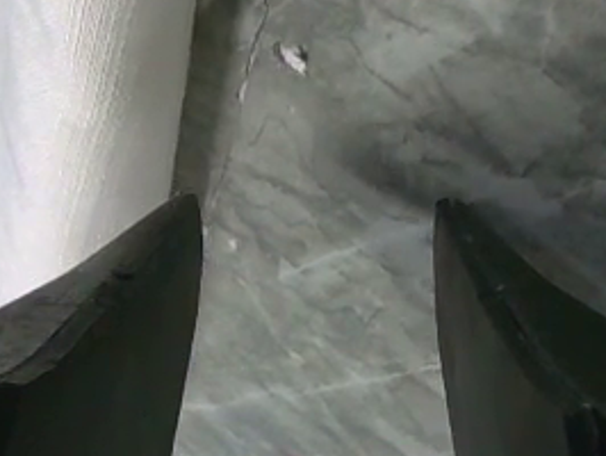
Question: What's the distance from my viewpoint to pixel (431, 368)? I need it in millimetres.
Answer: Approx. 181 mm.

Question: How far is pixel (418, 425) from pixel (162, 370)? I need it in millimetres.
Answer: Approx. 85 mm.

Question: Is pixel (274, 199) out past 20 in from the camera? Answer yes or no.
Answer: No.

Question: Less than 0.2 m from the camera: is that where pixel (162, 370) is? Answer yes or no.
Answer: Yes.

